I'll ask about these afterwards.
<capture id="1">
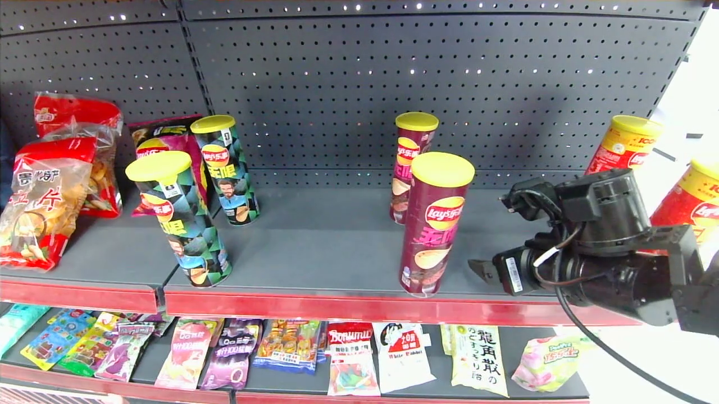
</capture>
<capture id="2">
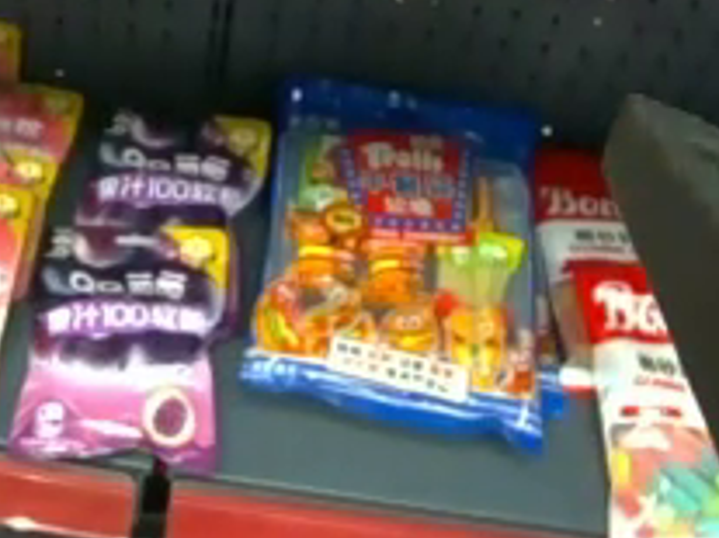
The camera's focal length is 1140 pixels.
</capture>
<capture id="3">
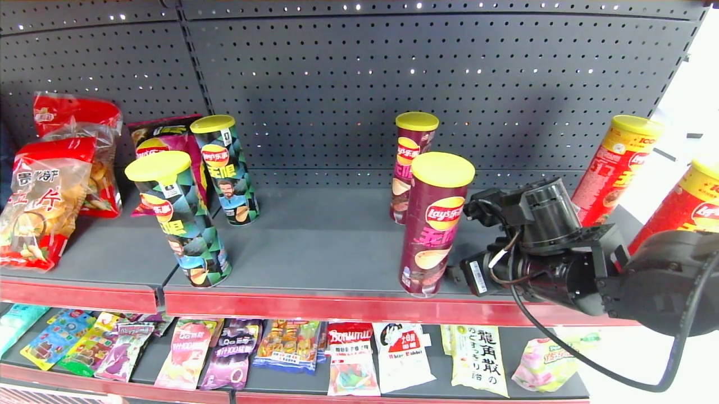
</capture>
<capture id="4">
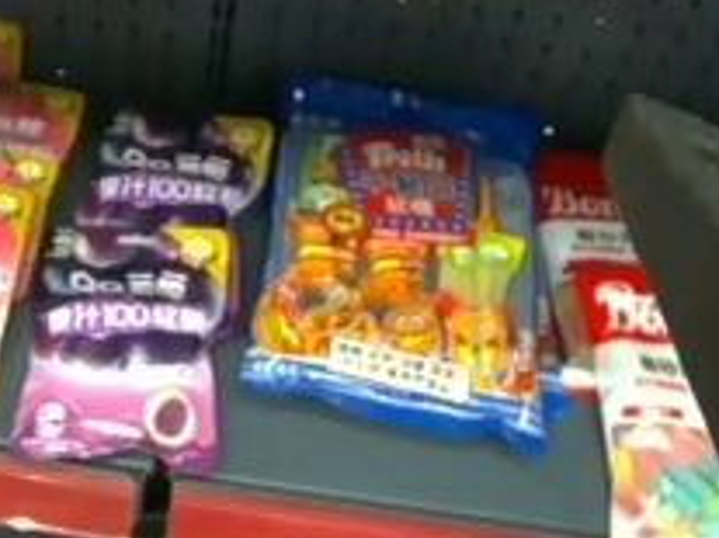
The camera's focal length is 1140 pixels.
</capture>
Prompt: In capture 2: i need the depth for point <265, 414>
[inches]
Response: It's roughly 24.5 inches from the lens.

